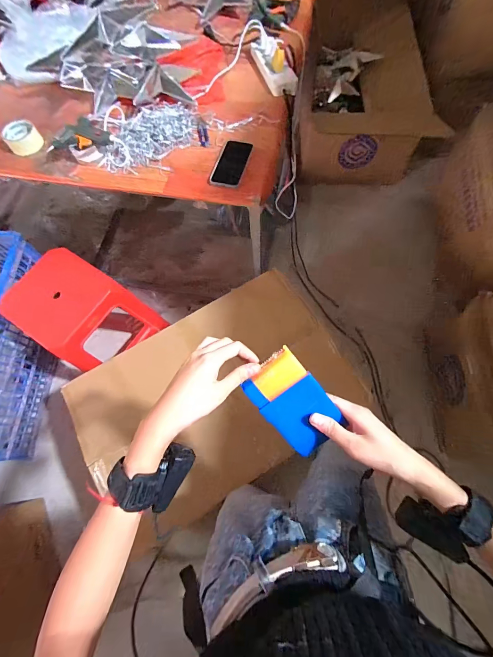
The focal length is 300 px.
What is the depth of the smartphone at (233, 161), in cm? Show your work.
Edges: (240, 141), (221, 186)
True size parallel to the image plane ≈ 12.6 cm
Size in pixels = √((240 - 221)² + (186 - 141)²) = 49 px
Distance from the camera = focal length × true size / size in pixels = 300 × 12.6 / 49 = 77.1 cm
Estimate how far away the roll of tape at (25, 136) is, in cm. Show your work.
Edges: (10, 122), (34, 154)
True size parallel to the image plane ≈ 11.3 cm
Size in pixels = √((34 - 10)² + (154 - 122)²) = 40 px
Distance from the camera = focal length × true size / size in pixels = 300 × 11.3 / 40 = 84.8 cm
